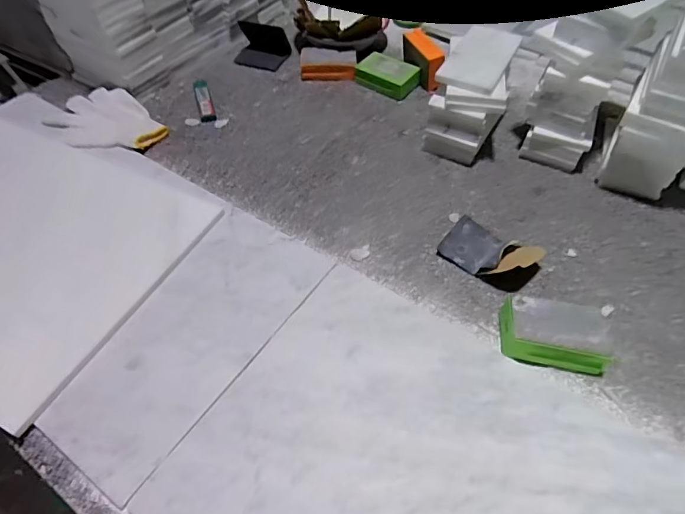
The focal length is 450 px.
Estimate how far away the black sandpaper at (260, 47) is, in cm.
80.7
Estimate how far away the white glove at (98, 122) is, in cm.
67.5
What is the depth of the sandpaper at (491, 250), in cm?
52.4
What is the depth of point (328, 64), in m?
0.765
